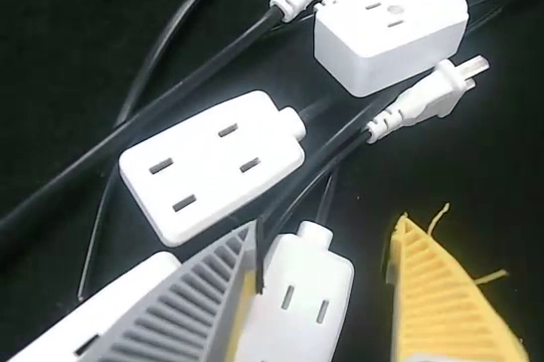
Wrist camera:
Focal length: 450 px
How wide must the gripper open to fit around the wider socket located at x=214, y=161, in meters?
Approximately 0.030 meters.
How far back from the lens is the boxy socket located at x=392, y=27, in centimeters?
Estimated at 14.8 centimeters.
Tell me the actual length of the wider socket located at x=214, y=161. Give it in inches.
close to 2.3 inches
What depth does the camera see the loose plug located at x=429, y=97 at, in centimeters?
16.0 centimeters.
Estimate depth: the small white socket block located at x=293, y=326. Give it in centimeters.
It's roughly 13.0 centimeters from the lens.
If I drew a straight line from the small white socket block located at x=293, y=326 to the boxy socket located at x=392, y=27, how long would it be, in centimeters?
9.8 centimeters
